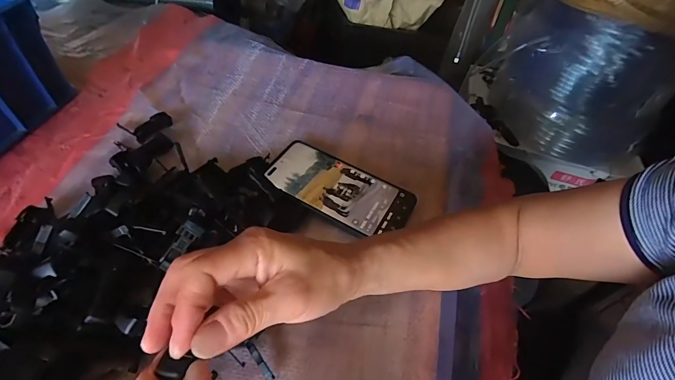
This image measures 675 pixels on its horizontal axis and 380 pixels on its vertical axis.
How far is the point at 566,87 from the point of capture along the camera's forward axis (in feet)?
2.456

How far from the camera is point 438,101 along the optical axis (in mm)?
536

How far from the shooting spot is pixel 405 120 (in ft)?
1.611

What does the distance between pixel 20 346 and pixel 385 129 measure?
1.349ft

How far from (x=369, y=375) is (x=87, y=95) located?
1.663 ft

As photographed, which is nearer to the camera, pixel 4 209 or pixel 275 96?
pixel 4 209

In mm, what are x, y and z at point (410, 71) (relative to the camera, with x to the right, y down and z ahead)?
(125, -202, 586)

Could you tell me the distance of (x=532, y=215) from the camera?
0.297 metres

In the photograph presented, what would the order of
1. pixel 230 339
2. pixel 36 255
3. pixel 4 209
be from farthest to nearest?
pixel 4 209 → pixel 36 255 → pixel 230 339

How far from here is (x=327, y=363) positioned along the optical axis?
11.00 inches

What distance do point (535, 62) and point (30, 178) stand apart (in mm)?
897

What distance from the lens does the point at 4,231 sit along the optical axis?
0.340 metres

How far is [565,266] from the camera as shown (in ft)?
0.936

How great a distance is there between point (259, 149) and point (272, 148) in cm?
1.6

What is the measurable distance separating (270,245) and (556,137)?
2.708 ft

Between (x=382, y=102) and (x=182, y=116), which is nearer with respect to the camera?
(x=182, y=116)

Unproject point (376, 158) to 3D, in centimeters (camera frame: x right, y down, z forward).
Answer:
(5.0, -4.0, 43.6)

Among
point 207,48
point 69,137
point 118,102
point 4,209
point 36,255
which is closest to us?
point 36,255

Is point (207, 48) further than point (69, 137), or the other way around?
point (207, 48)

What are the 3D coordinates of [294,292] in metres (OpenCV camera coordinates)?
(-0.025, 0.059, 0.198)

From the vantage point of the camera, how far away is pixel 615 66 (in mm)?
666

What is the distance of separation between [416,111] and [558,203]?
0.264 meters

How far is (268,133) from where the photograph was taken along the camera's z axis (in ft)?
1.475
